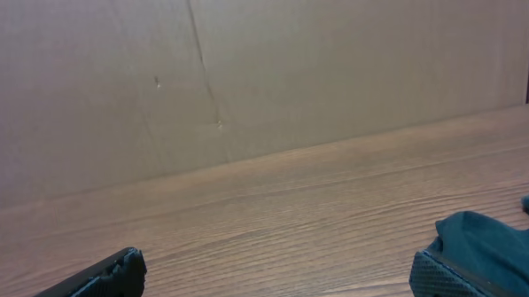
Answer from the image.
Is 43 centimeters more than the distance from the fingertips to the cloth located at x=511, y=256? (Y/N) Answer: Y.
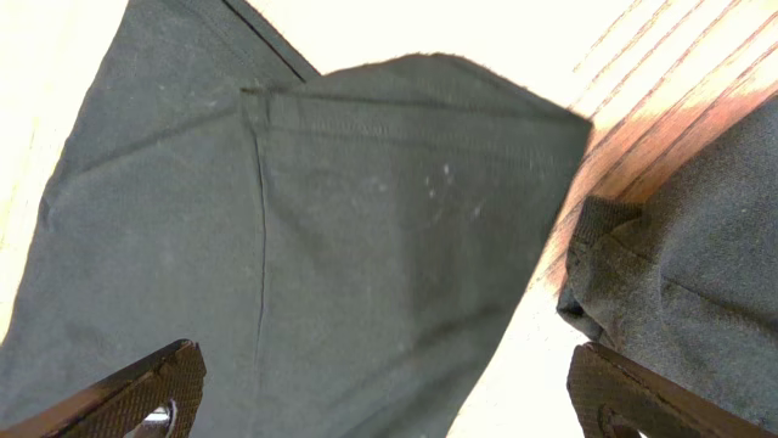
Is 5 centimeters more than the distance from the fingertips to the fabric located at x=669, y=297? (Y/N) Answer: N.
